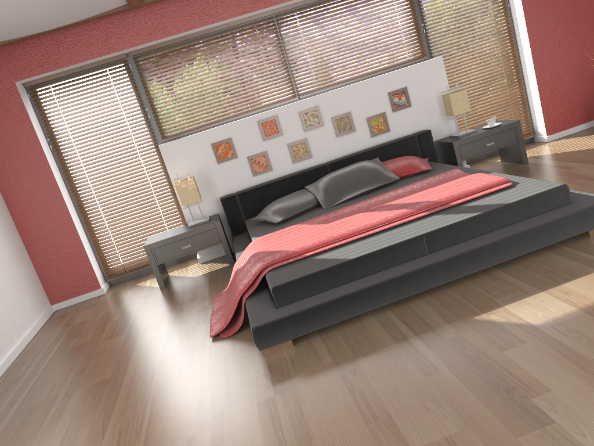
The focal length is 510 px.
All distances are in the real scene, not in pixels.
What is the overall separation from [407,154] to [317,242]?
2.17 meters

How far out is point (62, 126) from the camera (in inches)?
192

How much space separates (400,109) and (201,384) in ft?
11.4

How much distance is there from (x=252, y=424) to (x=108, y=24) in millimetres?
3897

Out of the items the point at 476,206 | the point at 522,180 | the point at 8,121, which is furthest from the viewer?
the point at 8,121

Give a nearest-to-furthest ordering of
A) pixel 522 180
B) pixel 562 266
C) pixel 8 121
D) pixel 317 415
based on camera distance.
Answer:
pixel 317 415 → pixel 562 266 → pixel 522 180 → pixel 8 121

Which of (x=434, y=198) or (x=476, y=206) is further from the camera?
(x=434, y=198)

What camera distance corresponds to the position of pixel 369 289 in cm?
276

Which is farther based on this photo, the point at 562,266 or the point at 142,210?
the point at 142,210

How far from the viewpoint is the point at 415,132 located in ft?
17.0

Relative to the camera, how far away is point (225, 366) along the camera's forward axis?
2788mm

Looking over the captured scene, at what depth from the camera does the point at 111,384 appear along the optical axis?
302 centimetres

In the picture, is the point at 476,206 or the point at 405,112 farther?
the point at 405,112

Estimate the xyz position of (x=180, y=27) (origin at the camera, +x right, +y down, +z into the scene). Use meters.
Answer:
(-1.07, -1.80, 4.73)

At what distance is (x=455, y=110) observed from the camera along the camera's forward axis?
16.1ft

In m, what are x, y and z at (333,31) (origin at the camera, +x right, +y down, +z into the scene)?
(0.37, -1.92, 5.14)

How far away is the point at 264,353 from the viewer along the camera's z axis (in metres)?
2.80

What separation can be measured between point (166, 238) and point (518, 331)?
3.13m

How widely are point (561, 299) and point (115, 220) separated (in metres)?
4.10

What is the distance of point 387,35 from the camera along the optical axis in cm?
530

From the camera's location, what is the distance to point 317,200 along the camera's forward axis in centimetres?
441

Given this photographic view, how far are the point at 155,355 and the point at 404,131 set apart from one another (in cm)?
327

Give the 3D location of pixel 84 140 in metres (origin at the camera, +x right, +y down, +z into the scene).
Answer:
(-2.07, -0.80, 5.00)
